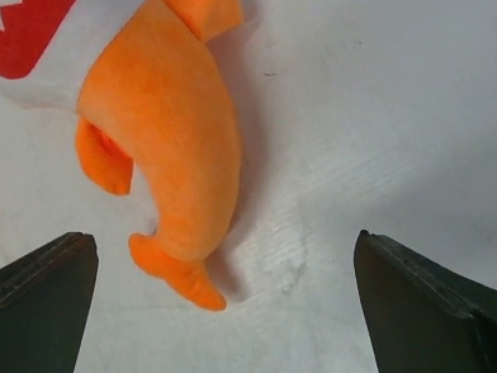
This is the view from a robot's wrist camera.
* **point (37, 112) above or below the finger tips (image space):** above
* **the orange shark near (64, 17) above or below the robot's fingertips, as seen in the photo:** above
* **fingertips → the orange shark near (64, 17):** 5.0 in
